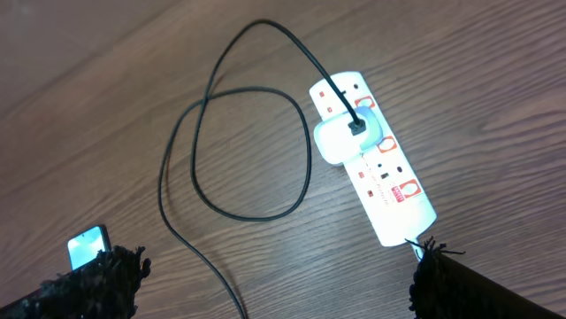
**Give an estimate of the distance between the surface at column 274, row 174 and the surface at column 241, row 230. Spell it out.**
Three inches.

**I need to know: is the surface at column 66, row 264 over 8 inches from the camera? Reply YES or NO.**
YES.

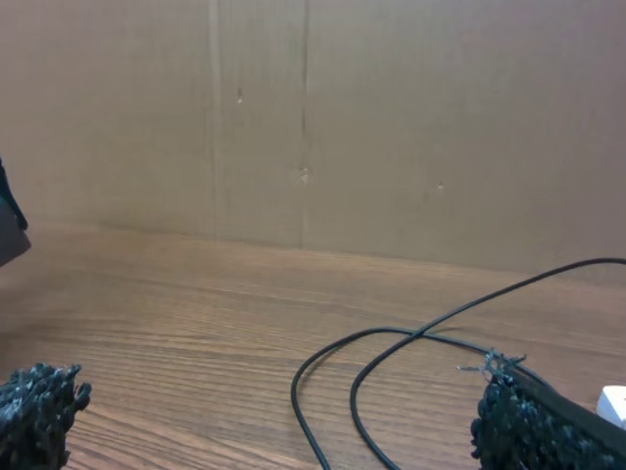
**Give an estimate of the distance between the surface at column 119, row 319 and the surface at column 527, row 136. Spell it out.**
Twenty-one inches.

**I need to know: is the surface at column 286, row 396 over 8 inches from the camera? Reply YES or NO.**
YES.

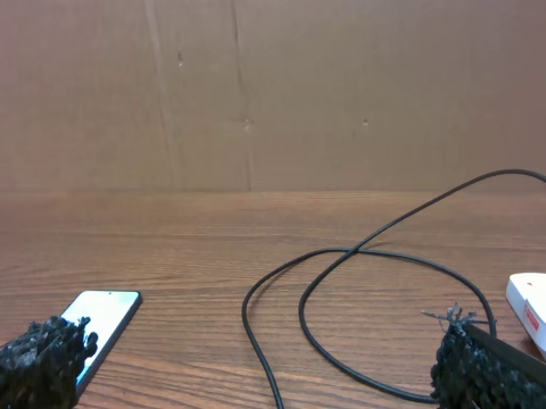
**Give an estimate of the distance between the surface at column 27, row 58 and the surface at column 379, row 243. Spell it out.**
Twenty-six inches.

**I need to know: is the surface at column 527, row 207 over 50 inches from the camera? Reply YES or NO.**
NO.

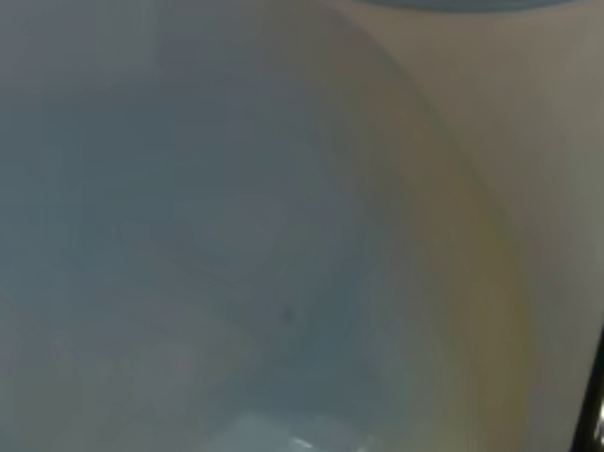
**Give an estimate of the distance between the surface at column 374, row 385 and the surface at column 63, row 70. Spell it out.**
Two inches.

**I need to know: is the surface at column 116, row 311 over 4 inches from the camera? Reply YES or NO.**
NO.

